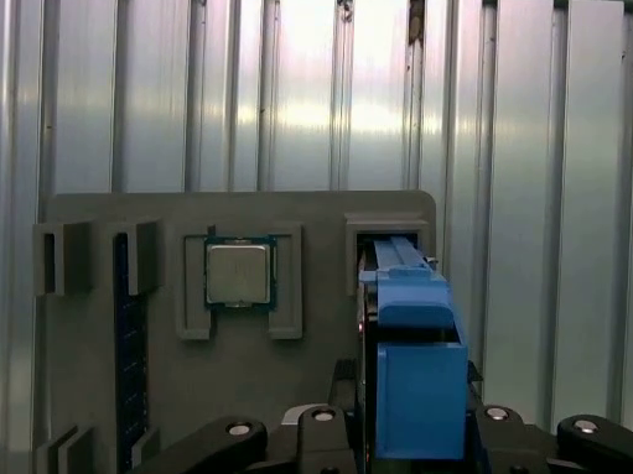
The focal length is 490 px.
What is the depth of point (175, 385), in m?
0.262
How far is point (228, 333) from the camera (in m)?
0.261
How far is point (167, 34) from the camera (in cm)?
26.9
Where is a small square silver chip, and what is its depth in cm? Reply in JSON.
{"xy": [238, 267], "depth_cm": 24.9}
